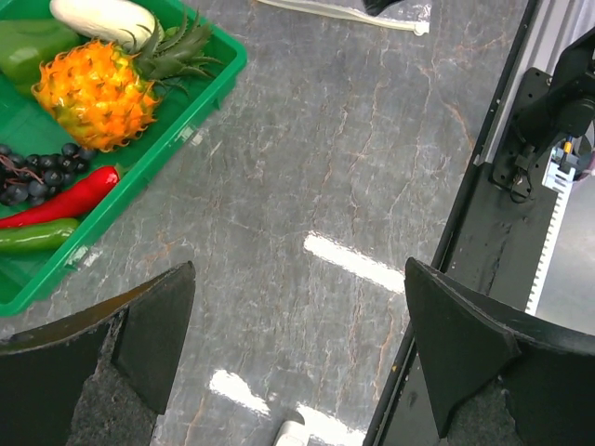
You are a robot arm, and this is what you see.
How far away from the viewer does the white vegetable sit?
about 412 mm
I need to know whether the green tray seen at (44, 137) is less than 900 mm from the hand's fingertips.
yes
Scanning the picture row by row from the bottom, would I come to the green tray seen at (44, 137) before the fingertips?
no
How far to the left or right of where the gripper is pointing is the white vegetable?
left 224 mm
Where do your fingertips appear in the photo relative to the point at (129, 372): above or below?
above
